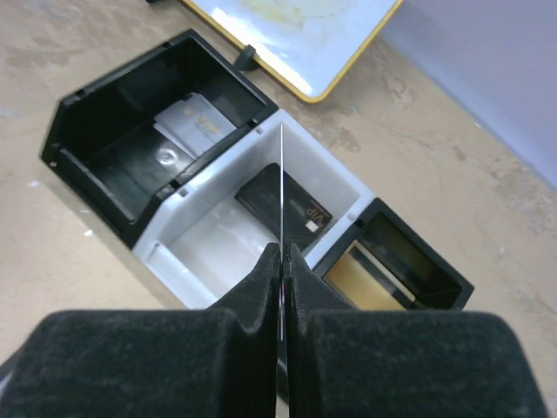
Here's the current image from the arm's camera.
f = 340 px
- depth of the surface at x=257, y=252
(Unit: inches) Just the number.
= 13.5
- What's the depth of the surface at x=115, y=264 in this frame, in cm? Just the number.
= 31.2
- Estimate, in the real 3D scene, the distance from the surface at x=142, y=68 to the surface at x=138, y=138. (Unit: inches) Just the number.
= 2.9
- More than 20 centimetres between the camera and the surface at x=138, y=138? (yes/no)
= yes
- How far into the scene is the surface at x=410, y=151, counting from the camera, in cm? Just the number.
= 43.8
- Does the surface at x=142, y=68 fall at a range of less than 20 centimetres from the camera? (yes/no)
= no
